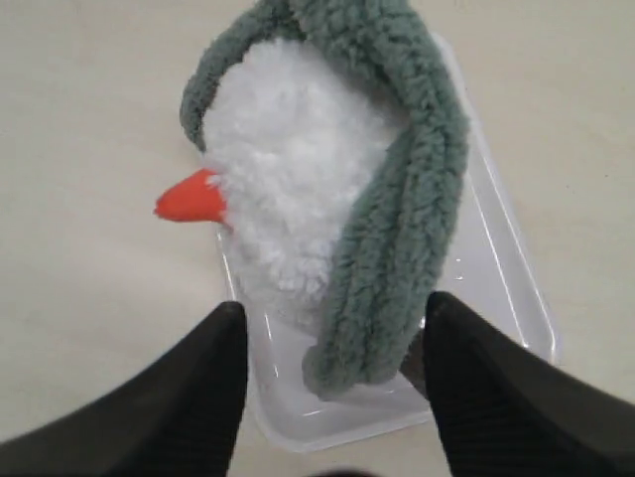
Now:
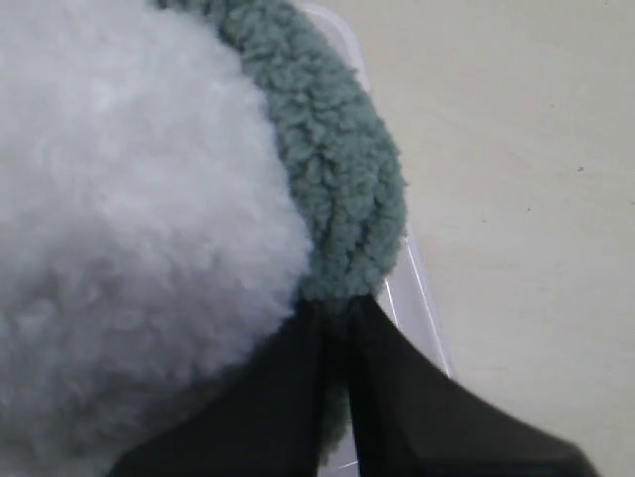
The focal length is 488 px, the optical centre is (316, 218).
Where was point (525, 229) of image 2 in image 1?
[606, 190]
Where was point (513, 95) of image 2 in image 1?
[592, 80]
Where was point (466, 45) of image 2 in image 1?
[549, 42]
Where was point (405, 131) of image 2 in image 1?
[498, 116]
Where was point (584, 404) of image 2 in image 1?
out of view
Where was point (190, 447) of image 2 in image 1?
on the gripper
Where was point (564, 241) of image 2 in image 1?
out of view
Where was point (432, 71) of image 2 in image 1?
[519, 65]
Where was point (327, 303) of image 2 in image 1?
moved
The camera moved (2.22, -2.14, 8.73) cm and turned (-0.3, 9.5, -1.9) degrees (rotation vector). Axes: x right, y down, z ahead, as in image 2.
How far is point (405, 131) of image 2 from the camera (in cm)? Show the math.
Same point in image 1: (498, 116)
Lens distortion: small
Without the rotation = (498, 116) rotated by (0.3, -9.5, 1.9) degrees = (414, 123)
Shift in x = 414 - 405 = 9 px, too small to triangulate
Depth ~ 28.9 cm
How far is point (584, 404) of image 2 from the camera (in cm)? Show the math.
Same point in image 1: out of view, so can't triangulate
Depth ~ 26.5 cm
